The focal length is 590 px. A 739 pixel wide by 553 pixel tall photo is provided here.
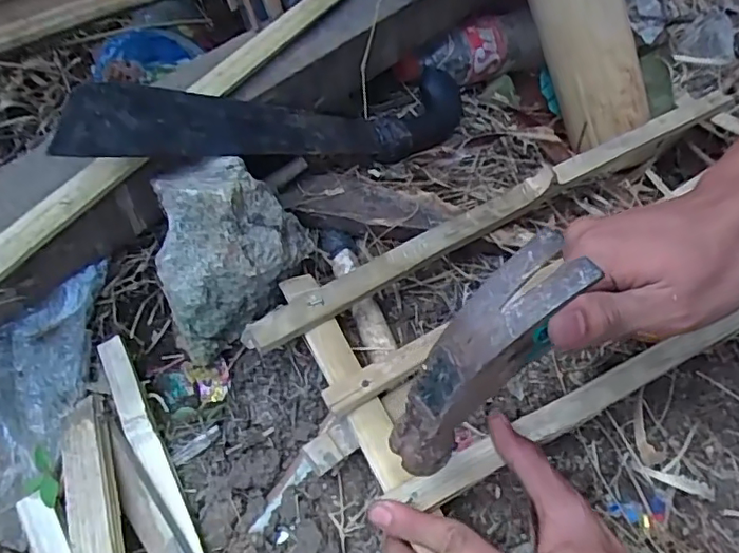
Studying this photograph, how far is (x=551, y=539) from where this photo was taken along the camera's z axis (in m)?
0.291

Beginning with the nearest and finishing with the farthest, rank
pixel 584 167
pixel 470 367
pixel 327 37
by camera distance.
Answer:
pixel 470 367
pixel 327 37
pixel 584 167

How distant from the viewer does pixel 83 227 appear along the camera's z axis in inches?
14.24

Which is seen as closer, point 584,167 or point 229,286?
point 229,286

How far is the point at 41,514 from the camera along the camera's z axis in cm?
31.6

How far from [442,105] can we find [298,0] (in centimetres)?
17.0

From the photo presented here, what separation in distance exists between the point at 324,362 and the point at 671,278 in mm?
197

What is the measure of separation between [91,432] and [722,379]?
395mm

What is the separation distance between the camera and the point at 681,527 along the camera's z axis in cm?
34.6

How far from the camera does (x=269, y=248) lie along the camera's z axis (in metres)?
0.374

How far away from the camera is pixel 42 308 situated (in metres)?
0.375

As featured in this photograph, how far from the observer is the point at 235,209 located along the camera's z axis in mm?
351

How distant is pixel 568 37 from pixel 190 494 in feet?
1.546

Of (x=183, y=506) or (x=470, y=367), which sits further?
(x=183, y=506)

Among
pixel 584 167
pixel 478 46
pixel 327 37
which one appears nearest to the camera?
pixel 327 37

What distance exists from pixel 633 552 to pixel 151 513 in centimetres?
26.8

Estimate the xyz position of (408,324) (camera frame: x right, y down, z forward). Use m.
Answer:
(0.027, 0.034, 0.420)

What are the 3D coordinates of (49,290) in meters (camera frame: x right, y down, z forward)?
(-0.202, 0.009, 0.373)

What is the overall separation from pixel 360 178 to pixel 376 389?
0.184 m

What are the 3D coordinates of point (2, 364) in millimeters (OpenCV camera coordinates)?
(-222, 53, 360)

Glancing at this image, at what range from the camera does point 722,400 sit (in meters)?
0.389

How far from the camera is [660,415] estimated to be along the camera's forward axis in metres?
0.377
